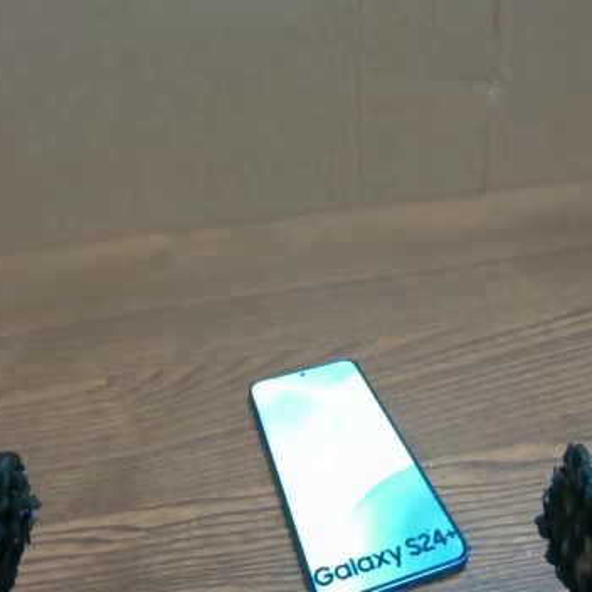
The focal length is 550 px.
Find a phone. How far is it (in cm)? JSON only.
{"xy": [377, 535], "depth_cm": 25.8}
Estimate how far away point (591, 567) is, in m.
0.086
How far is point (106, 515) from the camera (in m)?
0.292
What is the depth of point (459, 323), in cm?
41.4
